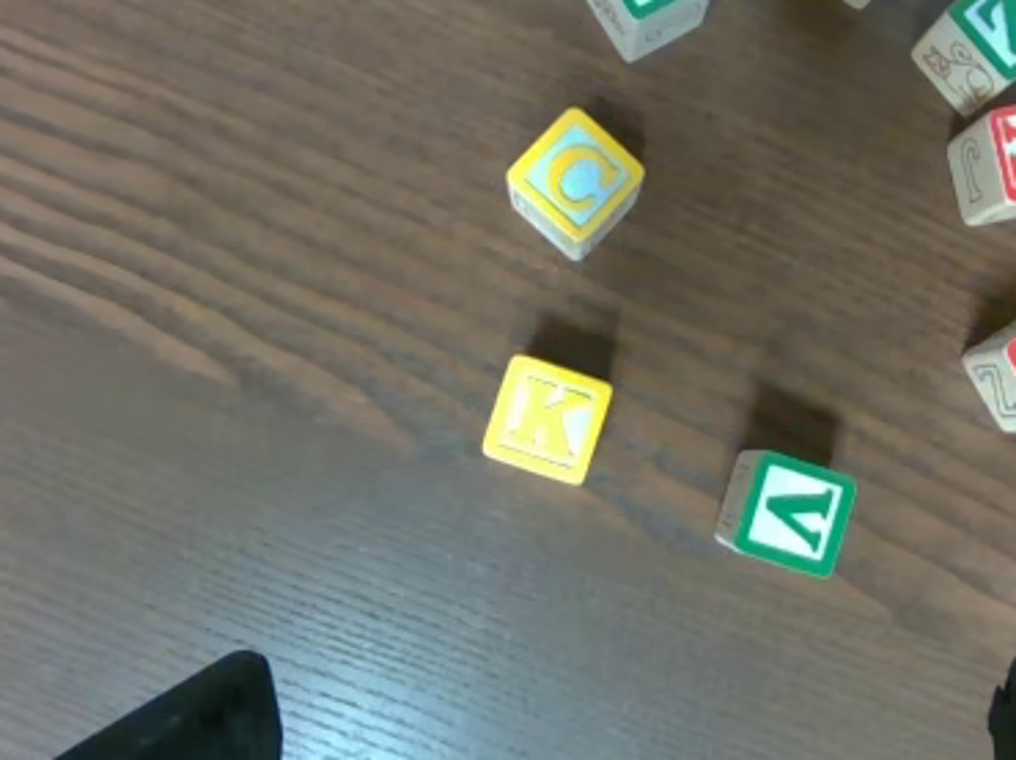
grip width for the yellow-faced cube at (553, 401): 2.9 cm.
